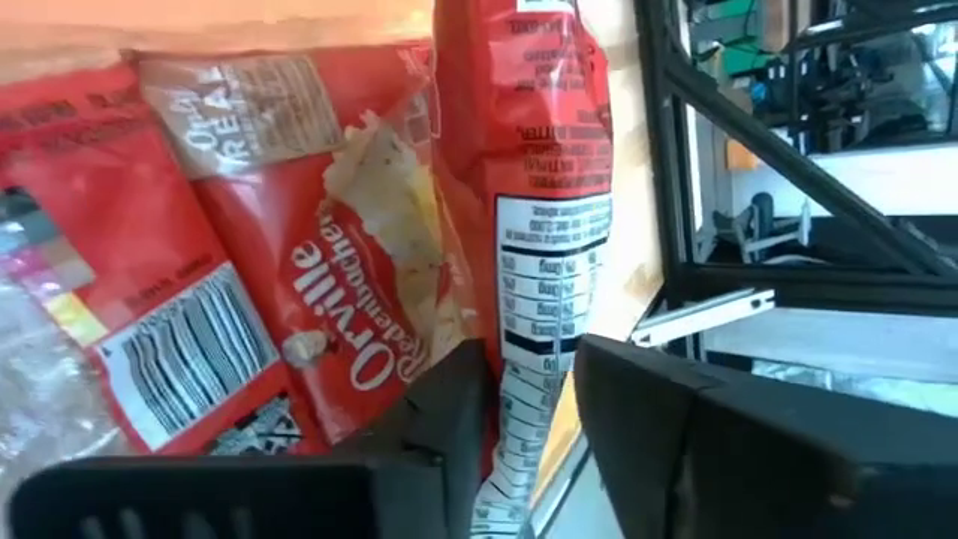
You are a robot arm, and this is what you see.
Query: Am I supposed to move up or down in my camera frame to point at the red bag at (524, 142)?
Result: In the picture, up.
Query: Quick one: lateral offset from the jaws to the red bag at (524, 142)?
Result: 0.3 centimeters to the left or so.
Query: Where along the depth axis is the red bag at (524, 142), counting from the camera?
Result: It's 8.1 centimeters away.
